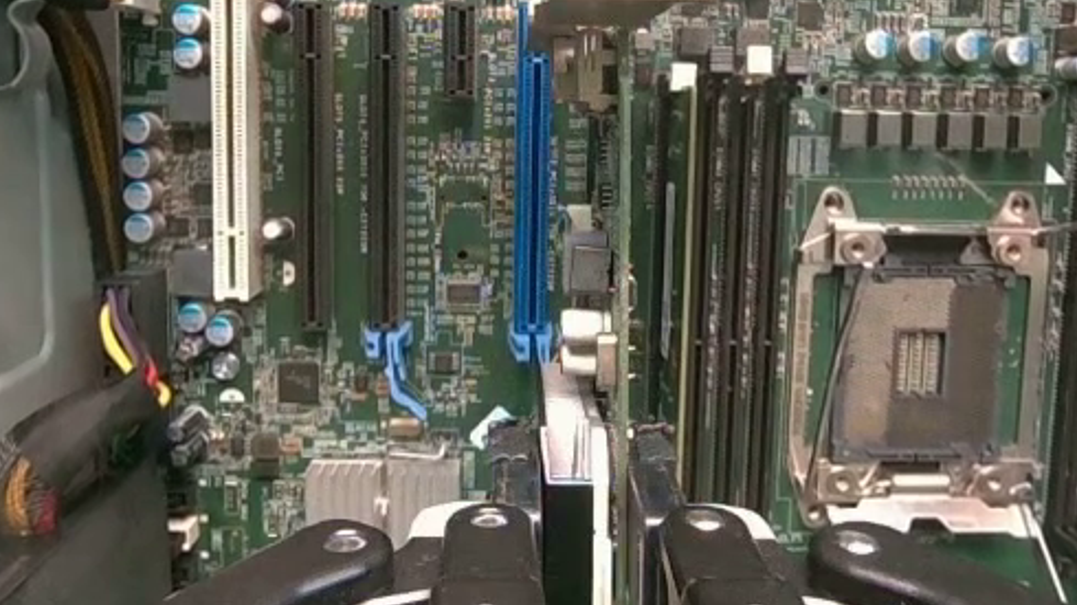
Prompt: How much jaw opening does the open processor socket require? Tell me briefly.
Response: About 77 millimetres, judging by the image.

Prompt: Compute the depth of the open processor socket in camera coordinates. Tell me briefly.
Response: 255 millimetres from the camera.

